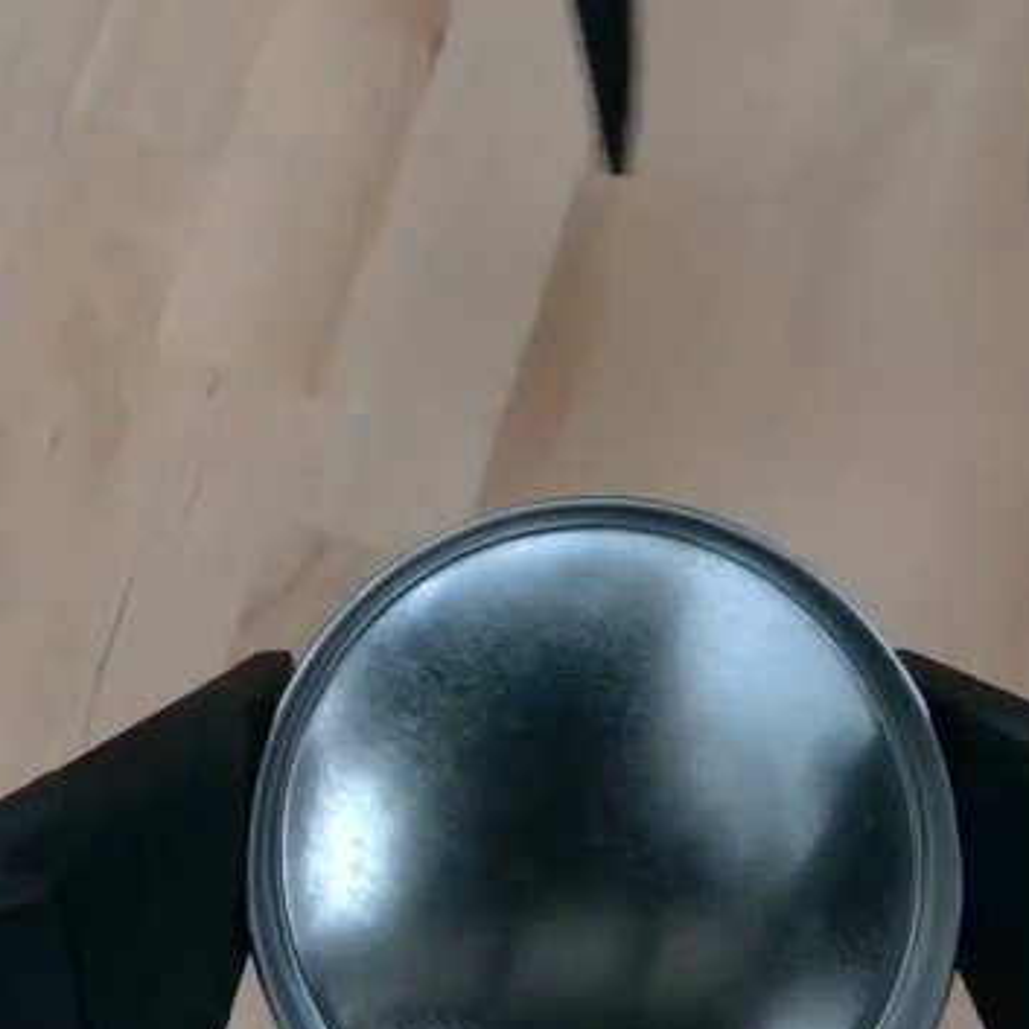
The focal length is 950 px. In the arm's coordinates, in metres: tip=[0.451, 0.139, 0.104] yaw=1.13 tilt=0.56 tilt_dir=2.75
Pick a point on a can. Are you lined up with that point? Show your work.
Can: at (604, 820)
Spot straight below the gripper: (598, 688)
Gap right in the image ≈ 0.000 m
Gap up in the image ≈ -0.013 m
Image right, in the arm's axes = (cos(yaw), sin(yaw)) = (cos(1.13), sin(1.13)) = (0.427, 0.904)
Image up, in the arm's axes = (-sin(yaw), cos(yaw)) = (-0.904, 0.427)
Move = gap right × image right + gap up × image up = 0.000 × (0.427, 0.904) + (-0.013) × (-0.904, 0.427) = (0.012, -0.006) m
Target = tip + move = (0.451, 0.139) + (0.012, -0.006) = (0.463, 0.133) m
Distance to move = √(0.012² + (-0.006)²) = 0.013 m
Lined up (within 0.02 m)? 0.013 < 0.02, so yes
